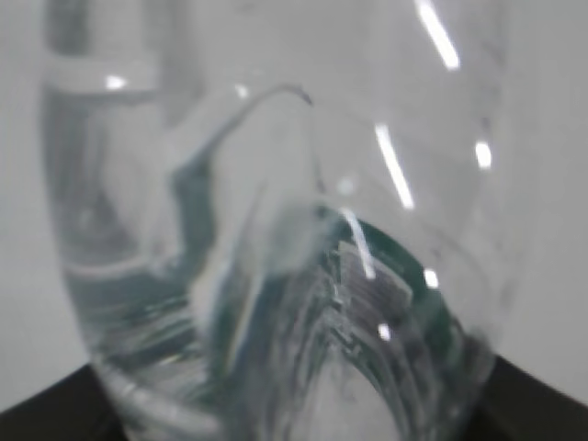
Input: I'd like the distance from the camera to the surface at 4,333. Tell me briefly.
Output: The z-distance from the camera to the surface at 4,333 is 219mm.
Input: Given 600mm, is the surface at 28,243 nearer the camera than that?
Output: yes
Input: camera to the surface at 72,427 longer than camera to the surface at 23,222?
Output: no
